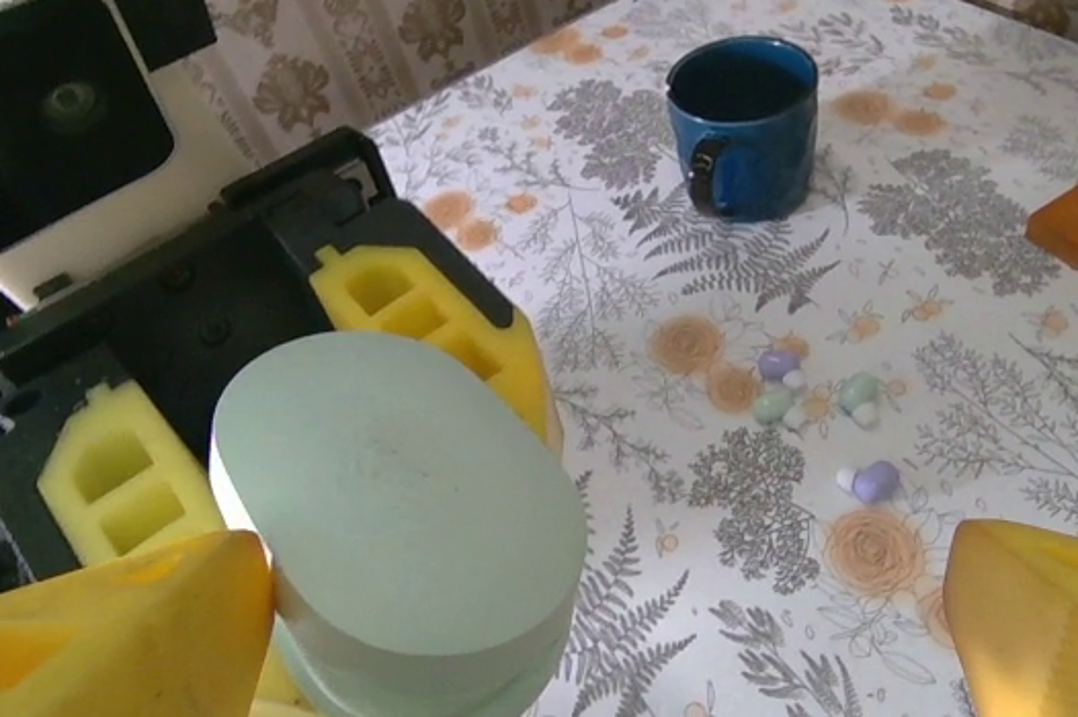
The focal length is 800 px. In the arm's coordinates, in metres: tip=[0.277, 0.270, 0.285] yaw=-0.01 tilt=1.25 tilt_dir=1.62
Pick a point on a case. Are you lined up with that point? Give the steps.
Case: at (400, 529)
Spot straight below the gripper: below the image
Offset right in the image ≈ -0.027 m
Offset up in the image ≈ 0.007 m
Image right, in the arm's axes = (cos(yaw), sin(yaw)) = (cos(-0.01), sin(-0.01)) = (1.000, -0.010)
Image up, in the arm's axes = (-sin(yaw), cos(yaw)) = (0.010, 1.000)
Move = offset right * image right + offset up * image up = -0.027 * (1.000, -0.010) + 0.007 * (0.010, 1.000) = (-0.027, 0.007) m
Target = tip + move = (0.277, 0.270) + (-0.027, 0.007) = (0.250, 0.277) m
Distance to move = sqrt((-0.027)^2 + 0.007^2) = 0.028 m
Lined up (within 0.02 m)? 0.028 >= 0.02, so no
